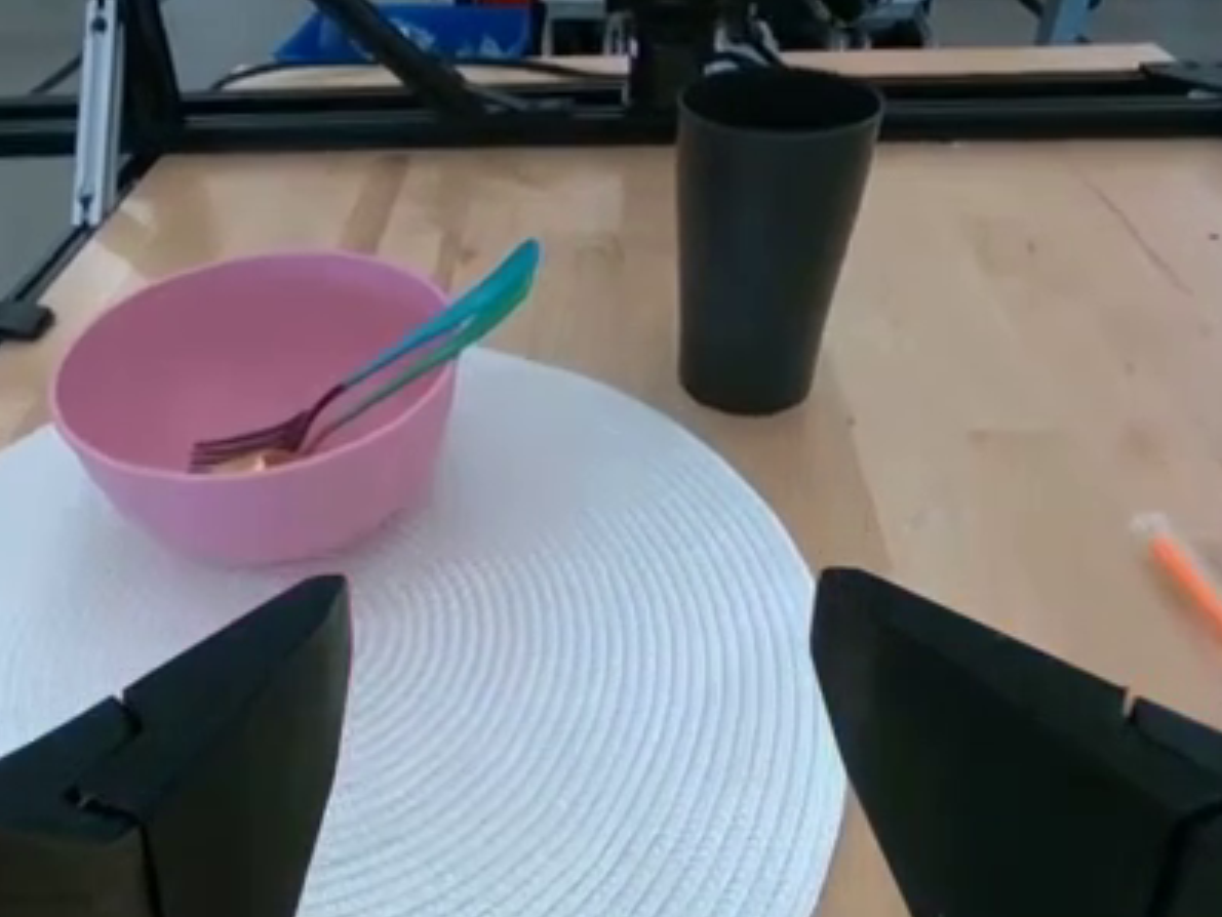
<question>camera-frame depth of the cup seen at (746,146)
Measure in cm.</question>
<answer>about 36.1 cm</answer>
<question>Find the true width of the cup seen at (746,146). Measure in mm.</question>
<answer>about 65 mm</answer>
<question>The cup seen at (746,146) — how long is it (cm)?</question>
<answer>about 14.1 cm</answer>
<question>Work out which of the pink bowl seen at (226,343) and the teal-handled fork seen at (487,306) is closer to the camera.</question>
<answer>the teal-handled fork</answer>
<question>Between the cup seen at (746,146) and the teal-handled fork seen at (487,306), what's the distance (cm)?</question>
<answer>about 11.2 cm</answer>
